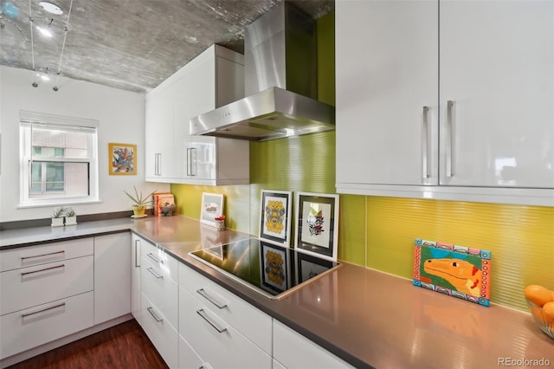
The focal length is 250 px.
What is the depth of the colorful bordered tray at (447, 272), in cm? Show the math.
Edge pixels: (413, 266), (490, 280)
Real size ~ 33.2 cm
Size in pixels = sqrt((490 - 413)**2 + (280 - 266)**2) = 78 px
Distance from the camera = focal length * real size / size in pixels = 250 * 33.2 / 78 = 106.4 cm
